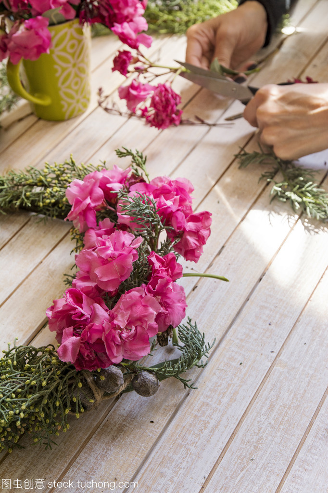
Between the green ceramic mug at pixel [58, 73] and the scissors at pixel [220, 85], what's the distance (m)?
0.191 m
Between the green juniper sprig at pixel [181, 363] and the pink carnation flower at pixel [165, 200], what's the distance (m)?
0.147 m
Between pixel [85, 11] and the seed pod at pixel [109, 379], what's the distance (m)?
0.405 m
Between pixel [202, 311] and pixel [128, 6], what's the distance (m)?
0.343 m
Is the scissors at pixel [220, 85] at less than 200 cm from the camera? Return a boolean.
true
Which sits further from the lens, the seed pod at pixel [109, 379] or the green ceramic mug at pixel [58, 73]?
the green ceramic mug
